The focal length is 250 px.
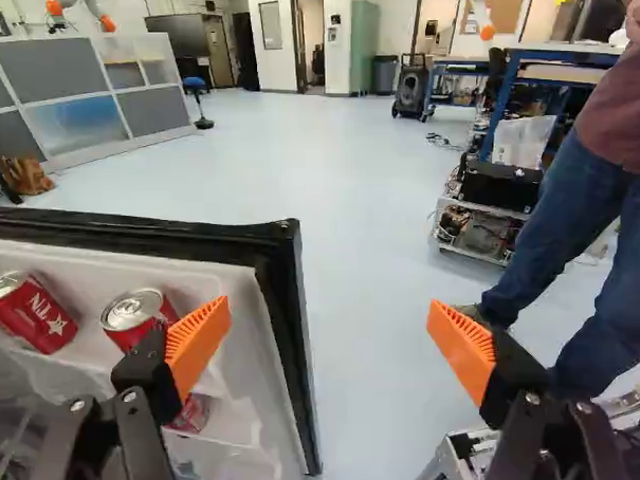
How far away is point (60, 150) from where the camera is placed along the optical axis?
9.059 ft

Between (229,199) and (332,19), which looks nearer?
(229,199)

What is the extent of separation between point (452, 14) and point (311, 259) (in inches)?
266.72

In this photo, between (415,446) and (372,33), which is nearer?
(415,446)

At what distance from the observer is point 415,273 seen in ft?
4.232

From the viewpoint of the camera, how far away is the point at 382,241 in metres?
1.531

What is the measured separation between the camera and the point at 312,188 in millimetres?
2184

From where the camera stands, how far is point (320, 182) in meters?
2.291

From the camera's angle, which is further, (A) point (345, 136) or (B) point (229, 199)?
(A) point (345, 136)

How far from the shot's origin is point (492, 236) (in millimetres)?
1238

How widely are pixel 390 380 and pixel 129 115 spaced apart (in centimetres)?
397.1

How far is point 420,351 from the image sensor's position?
933mm

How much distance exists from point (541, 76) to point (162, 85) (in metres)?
3.956

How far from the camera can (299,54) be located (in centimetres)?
647.0

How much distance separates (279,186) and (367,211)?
33.47 inches

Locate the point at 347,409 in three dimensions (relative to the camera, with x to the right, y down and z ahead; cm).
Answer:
(9.0, 54.4, 77.8)

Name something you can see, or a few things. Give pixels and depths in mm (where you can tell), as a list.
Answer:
- floor (368,385): 838 mm
- white door liner (236,306)

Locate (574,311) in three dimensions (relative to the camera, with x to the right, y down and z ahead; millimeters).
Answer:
(1135, 317, 1032)
